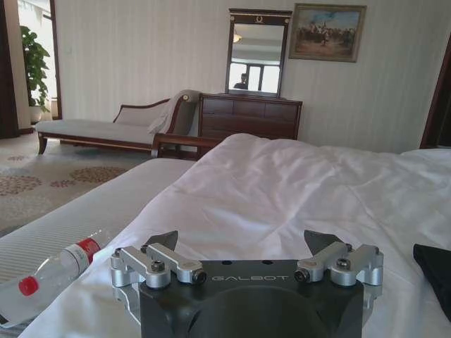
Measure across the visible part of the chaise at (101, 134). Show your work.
Real size ≈ 190.9 cm
Endpoints: (38, 149), (194, 114)
Size in the image = √((194 - 38)² + (149 - 114)²) = 160 px
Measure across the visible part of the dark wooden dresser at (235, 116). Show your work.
Real size ≈ 112.5 cm
Endpoints: (199, 115), (299, 118)
Size in the image = √((299 - 199)² + (118 - 115)²) = 100 px
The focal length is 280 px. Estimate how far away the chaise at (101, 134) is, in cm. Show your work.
Distance from the camera = focal length · real size / size in the image = 280 · 190.9 / 160 = 334.1 cm
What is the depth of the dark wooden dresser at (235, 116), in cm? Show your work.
Distance from the camera = focal length · real size / size in the image = 280 · 112.5 / 100 = 315.0 cm
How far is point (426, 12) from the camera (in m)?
3.083
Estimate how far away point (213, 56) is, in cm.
349.2
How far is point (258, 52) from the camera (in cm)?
338.2
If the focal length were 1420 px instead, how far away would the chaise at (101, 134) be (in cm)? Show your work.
Distance from the camera = focal length · real size / size in the image = 1420 · 190.9 / 160 = 1694.2 cm
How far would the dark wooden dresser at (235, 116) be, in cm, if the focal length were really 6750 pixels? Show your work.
Distance from the camera = focal length · real size / size in the image = 6750 · 112.5 / 100 = 7593.8 cm
